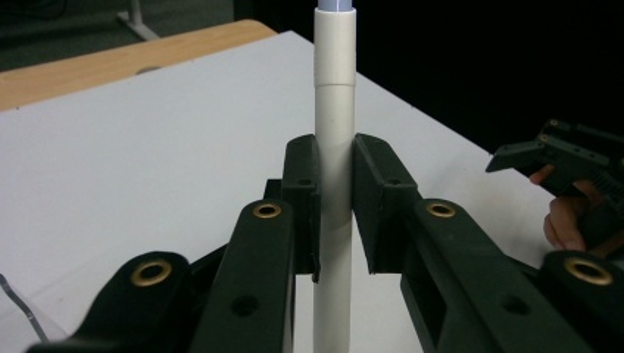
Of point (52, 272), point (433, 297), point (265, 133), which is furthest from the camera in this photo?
point (265, 133)

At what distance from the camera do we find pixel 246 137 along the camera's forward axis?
363 millimetres

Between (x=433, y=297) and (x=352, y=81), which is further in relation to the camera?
(x=352, y=81)

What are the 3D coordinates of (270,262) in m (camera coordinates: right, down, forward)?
(-0.007, 0.015, 0.056)

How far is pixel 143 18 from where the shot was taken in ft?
5.790

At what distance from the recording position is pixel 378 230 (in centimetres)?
7.8

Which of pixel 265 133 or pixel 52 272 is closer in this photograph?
pixel 52 272

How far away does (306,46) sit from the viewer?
21.10 inches

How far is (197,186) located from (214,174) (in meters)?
0.021

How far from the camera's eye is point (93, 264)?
238 millimetres

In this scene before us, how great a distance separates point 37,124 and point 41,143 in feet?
0.093

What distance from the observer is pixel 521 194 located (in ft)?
1.289

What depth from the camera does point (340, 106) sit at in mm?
91

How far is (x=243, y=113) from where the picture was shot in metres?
0.389

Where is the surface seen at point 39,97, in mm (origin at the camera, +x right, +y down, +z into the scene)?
(-305, -88, 353)

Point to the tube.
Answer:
(334, 147)

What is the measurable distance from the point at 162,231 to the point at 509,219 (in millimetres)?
363

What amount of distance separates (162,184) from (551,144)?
33.3 cm
